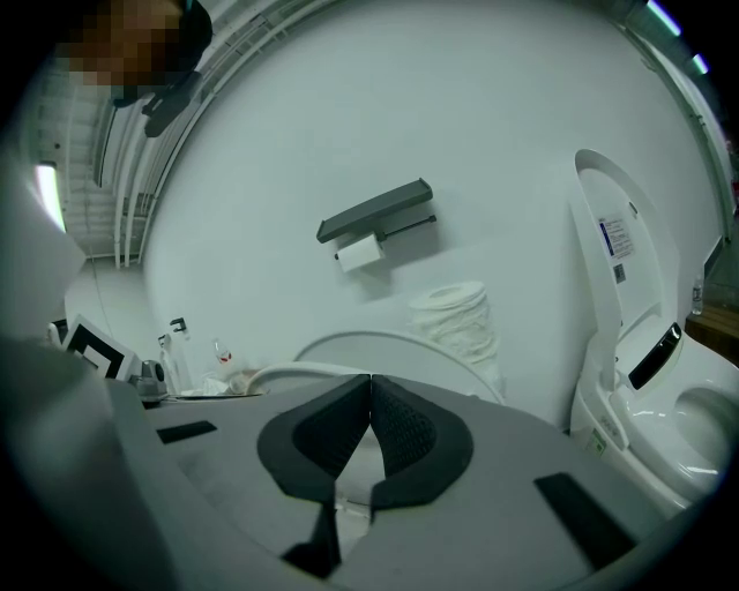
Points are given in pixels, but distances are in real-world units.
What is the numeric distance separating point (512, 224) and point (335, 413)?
507 millimetres

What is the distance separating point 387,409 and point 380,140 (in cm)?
57.3

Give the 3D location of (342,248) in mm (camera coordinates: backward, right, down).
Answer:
(-422, -73, -100)

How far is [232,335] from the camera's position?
0.715 meters

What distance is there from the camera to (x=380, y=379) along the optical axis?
98 millimetres

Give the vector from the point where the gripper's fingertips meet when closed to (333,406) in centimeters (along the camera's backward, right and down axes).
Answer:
(3.6, -1.1, 0.1)

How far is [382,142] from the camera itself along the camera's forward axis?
15.70 inches

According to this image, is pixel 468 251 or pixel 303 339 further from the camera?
pixel 303 339

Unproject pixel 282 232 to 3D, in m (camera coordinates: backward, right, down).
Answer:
(-0.530, -0.297, -0.188)

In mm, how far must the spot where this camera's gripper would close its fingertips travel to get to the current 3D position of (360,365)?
95

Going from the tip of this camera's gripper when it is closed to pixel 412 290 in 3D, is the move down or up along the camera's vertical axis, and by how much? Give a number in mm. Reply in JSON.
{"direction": "up", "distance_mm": 50}

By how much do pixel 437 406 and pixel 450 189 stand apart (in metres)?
0.465

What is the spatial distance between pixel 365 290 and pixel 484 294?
0.338 m

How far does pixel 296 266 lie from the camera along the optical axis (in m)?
0.535

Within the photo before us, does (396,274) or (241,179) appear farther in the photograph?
(241,179)

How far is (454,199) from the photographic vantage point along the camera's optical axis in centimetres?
38.2

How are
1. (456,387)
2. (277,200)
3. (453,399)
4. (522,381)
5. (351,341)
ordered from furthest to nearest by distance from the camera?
(277,200) > (522,381) > (351,341) > (456,387) > (453,399)

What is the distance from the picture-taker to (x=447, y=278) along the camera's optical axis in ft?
1.375

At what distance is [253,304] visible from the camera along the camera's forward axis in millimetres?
625

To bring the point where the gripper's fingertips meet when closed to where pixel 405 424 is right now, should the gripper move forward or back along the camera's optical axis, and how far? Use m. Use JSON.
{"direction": "back", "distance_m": 0.038}

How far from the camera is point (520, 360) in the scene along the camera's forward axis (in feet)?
1.268

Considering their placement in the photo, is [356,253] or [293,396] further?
[356,253]

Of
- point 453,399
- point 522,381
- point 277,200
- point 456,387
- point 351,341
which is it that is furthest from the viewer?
point 277,200

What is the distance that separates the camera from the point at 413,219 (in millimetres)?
418

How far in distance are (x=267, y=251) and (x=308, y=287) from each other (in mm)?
218

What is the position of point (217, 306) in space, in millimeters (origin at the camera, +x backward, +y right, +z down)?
(-721, -785, 88)

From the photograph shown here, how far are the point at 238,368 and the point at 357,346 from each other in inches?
31.82
